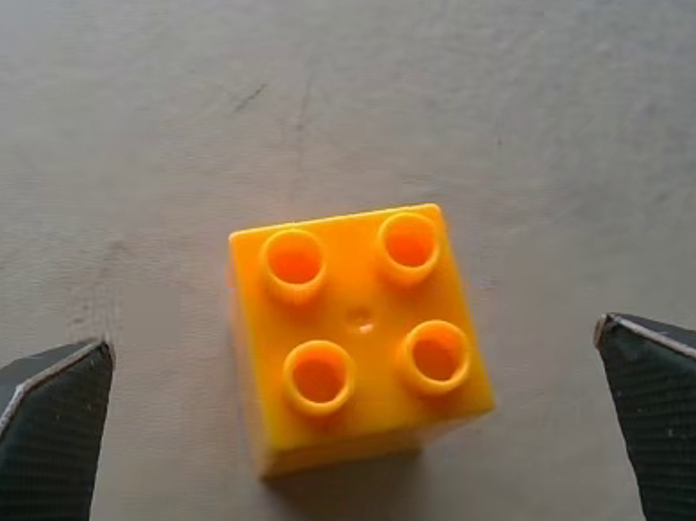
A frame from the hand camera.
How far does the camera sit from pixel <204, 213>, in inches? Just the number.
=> 5.1
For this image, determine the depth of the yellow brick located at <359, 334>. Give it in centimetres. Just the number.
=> 9.4
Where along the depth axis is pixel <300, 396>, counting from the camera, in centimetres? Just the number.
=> 8.7
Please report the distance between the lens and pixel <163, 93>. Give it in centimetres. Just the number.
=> 13.8
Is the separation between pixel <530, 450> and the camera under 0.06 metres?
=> No
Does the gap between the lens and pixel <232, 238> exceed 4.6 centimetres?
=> Yes
